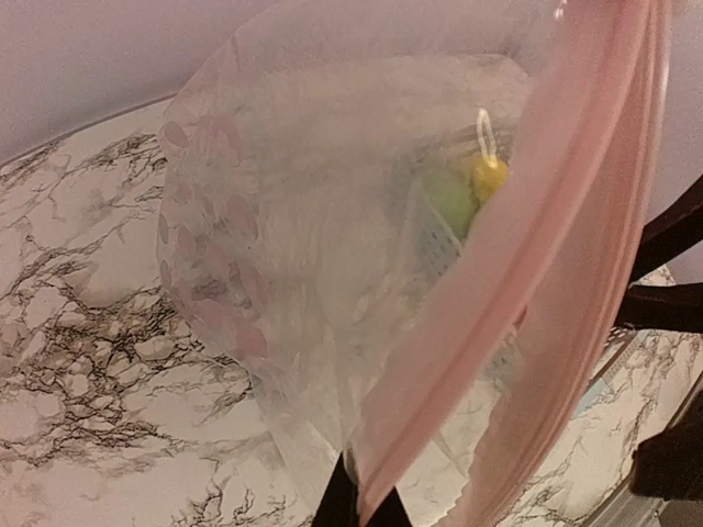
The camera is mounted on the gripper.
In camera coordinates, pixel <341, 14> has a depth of 307 millimetres.
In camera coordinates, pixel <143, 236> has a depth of 345 millimetres.
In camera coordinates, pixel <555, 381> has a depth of 64 millimetres.
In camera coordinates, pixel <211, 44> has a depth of 414 millimetres.
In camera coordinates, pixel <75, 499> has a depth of 227 millimetres.
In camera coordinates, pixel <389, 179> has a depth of 283 millimetres.
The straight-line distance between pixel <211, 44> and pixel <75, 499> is 555 millimetres.
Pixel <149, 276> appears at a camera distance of 330 millimetres.
